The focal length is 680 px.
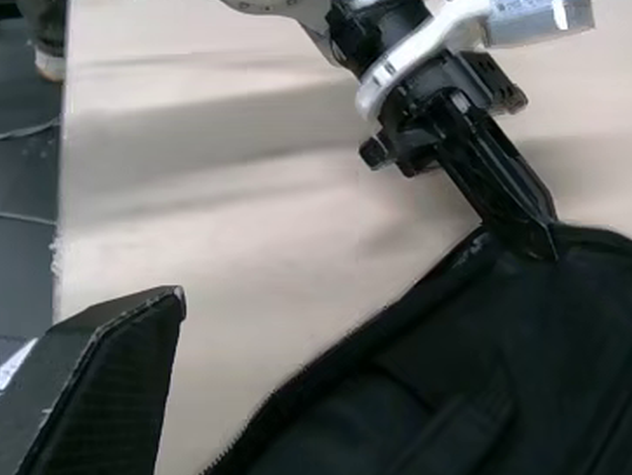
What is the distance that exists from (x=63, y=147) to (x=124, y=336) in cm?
31.4

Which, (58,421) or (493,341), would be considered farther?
(493,341)

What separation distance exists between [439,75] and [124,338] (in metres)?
0.250

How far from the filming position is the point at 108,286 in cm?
30.6

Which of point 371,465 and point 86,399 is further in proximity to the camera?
point 371,465

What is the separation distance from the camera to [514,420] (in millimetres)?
263

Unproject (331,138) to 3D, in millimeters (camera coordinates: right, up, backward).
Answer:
(9, 56, -387)

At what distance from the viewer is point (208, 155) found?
37.1 centimetres

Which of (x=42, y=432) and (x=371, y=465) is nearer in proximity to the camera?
(x=42, y=432)

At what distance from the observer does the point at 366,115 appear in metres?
0.327

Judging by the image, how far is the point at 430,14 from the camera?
32.4 centimetres

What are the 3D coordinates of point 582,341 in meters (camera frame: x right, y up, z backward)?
(0.115, -0.045, -0.287)

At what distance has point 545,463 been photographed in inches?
9.80

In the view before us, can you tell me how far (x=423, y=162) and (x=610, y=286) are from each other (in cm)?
10.3

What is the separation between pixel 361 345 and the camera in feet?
0.931

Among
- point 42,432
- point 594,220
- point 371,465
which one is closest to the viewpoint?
point 42,432

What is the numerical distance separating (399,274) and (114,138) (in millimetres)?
173

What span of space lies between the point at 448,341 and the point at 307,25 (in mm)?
175

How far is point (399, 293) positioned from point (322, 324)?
0.040 metres

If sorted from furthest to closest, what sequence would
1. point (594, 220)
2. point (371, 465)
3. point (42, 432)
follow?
point (594, 220), point (371, 465), point (42, 432)

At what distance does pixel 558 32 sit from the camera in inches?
10.85

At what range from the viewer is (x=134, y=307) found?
0.091 m

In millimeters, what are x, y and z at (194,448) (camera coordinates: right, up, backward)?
(-45, -78, -254)
